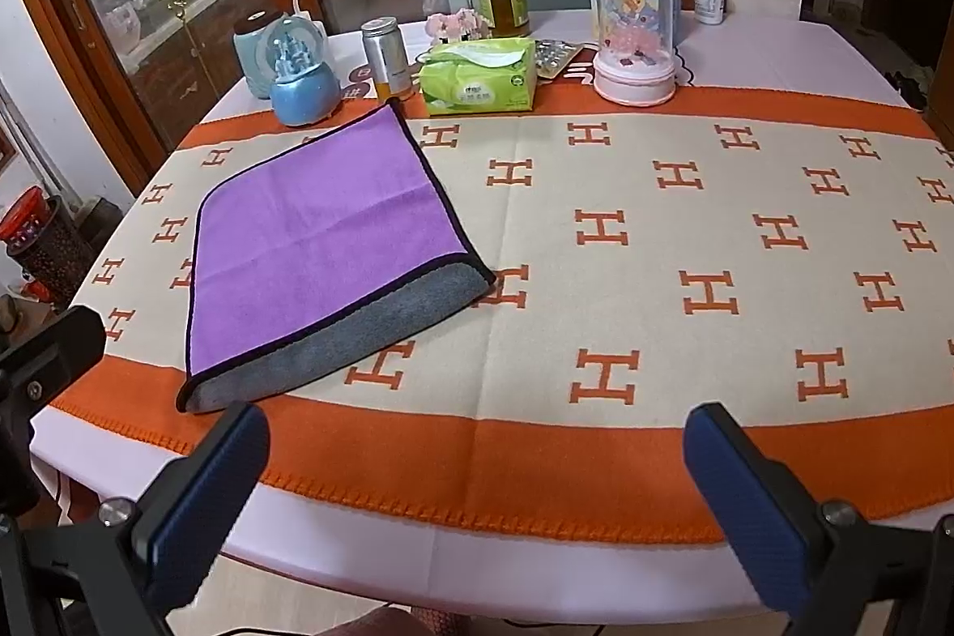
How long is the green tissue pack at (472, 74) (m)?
0.142 m
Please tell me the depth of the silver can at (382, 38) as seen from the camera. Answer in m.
0.593 m
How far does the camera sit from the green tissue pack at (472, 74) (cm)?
55.9 cm
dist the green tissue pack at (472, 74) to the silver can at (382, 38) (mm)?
141 mm
